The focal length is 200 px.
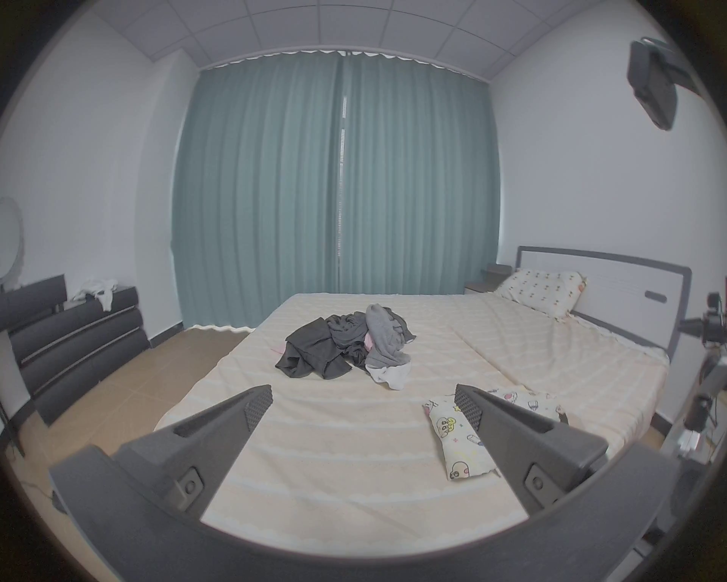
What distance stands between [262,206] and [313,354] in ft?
4.90

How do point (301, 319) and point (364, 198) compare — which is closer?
point (301, 319)

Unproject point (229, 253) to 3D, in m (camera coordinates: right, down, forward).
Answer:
(-1.197, -0.340, 1.531)

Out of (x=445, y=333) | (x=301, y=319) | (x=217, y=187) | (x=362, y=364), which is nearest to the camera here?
(x=362, y=364)

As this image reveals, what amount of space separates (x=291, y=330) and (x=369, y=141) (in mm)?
1663

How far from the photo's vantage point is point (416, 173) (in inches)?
61.93

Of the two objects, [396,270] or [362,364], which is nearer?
[362,364]

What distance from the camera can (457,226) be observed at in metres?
1.72

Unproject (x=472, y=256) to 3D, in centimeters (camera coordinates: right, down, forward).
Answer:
(113.7, -36.1, 186.9)

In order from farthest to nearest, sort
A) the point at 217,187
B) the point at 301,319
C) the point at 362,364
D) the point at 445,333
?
the point at 217,187 > the point at 301,319 > the point at 445,333 > the point at 362,364

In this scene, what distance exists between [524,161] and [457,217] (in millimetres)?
897

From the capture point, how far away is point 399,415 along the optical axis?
383mm

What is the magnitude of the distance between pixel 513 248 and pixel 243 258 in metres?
2.53

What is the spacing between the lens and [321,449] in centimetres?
29.2

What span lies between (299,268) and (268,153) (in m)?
1.07

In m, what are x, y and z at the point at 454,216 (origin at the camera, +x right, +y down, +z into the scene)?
(0.876, -0.718, 1.702)

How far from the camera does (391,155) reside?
4.973 feet

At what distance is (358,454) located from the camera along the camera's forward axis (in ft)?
0.94

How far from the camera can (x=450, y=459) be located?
0.766 feet

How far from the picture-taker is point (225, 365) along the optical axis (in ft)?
1.68

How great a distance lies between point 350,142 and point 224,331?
2.13 metres

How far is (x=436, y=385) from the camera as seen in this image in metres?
0.48

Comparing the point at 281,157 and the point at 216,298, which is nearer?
the point at 281,157
